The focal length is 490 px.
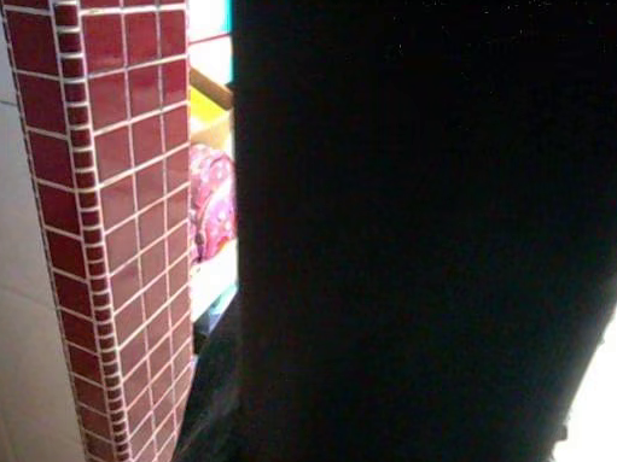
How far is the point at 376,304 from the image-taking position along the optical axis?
69 mm

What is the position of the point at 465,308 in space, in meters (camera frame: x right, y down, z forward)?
(0.021, 0.011, 0.069)

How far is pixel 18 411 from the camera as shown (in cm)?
66.9

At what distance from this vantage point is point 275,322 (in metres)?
0.072

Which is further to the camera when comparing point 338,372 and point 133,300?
point 133,300

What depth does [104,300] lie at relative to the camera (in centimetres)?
48.5

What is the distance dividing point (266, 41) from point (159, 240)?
1.709 feet

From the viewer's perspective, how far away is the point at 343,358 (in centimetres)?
7.4

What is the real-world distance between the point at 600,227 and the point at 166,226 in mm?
530

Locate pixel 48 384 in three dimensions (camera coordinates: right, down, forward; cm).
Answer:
(-32.1, 18.9, 59.7)

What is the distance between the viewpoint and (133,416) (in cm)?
60.6

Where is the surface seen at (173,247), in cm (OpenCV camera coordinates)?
(-16.4, 2.0, 58.4)

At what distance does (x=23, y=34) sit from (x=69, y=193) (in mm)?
134

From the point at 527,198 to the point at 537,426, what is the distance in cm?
3.7

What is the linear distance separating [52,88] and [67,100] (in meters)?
0.016

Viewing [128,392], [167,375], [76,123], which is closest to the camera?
[76,123]

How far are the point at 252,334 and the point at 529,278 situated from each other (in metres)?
0.039

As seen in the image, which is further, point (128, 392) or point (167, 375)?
point (167, 375)

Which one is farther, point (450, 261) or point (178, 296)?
point (178, 296)

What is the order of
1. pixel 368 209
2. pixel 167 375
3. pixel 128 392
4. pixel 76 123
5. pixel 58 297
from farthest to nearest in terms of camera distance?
pixel 167 375 > pixel 128 392 > pixel 58 297 > pixel 76 123 > pixel 368 209

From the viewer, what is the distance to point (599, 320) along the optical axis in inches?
2.74

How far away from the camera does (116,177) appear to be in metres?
0.446

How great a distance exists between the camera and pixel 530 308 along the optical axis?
0.224 feet
